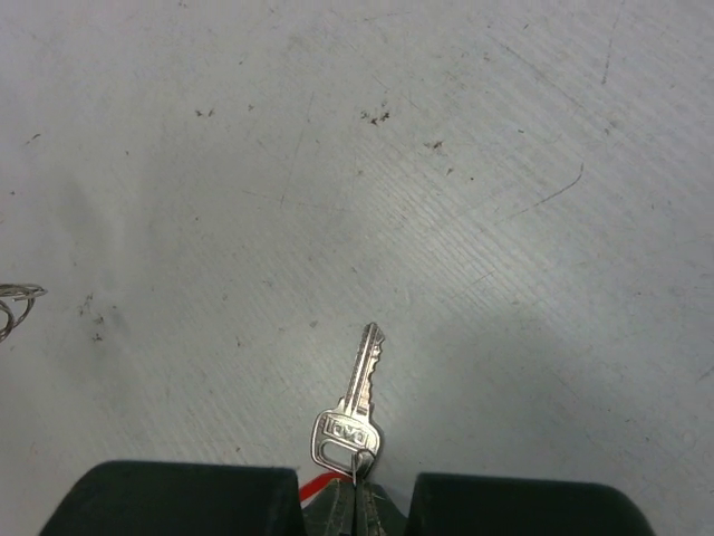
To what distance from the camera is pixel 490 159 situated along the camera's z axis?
0.143m

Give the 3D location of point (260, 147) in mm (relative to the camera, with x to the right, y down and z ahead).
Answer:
(-37, -46, 171)

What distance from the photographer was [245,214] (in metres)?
0.170

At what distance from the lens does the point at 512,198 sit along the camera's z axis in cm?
14.0

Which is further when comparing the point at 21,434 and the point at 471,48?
the point at 21,434

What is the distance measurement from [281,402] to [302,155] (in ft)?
0.297

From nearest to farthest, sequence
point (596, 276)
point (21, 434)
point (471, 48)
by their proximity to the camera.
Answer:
point (596, 276)
point (471, 48)
point (21, 434)

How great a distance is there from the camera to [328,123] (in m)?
0.164

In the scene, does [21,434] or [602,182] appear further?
[21,434]

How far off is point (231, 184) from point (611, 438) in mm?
154

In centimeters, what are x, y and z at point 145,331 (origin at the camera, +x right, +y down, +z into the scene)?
(-8.5, 2.6, 17.7)

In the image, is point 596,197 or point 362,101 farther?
point 362,101

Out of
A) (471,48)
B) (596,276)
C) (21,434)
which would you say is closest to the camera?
(596,276)

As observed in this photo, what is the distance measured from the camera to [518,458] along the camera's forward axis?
0.424 feet

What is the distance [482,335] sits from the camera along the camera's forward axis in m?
0.137

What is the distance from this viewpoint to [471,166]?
0.476ft

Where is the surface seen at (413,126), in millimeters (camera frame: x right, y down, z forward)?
(20, -49, 153)

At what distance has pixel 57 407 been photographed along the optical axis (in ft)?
0.615

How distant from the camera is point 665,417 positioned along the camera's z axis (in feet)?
0.391

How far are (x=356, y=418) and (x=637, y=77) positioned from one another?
0.138m

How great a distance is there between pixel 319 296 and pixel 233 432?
0.059 meters

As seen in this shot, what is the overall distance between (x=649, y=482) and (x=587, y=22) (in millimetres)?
139

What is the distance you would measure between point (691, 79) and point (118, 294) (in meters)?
0.217
